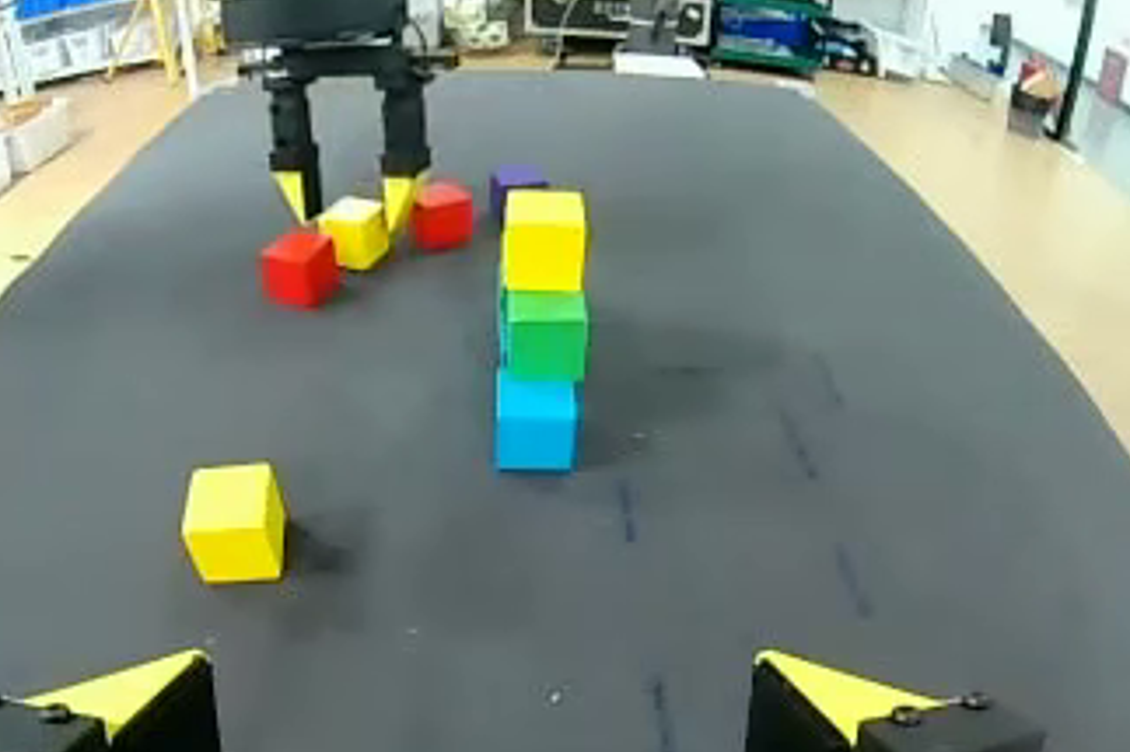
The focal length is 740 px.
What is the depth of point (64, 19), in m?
3.638
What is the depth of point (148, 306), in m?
0.395
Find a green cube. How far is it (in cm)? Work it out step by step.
Position in the image: (544, 323)
Opposite edges: (544, 292), (544, 379)
Size in pixels = 379 − 292 = 87 px
Actual size ≈ 3.4 cm
Depth = focal length × actual size ÷ size in pixels = 740 × 3.4 ÷ 87 = 28.9 cm
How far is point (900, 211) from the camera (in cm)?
50.7
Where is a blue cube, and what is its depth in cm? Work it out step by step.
Position in the image: (537, 414)
Opposite edges: (534, 468), (539, 381)
Size in pixels = √((539 − 534)² + (468 − 381)²) = 87 px
Actual size ≈ 3.5 cm
Depth = focal length × actual size ÷ size in pixels = 740 × 3.5 ÷ 87 = 29.8 cm
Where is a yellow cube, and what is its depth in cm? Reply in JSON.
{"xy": [232, 508], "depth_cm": 24.0}
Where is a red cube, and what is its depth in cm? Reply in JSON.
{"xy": [295, 264], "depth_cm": 37.3}
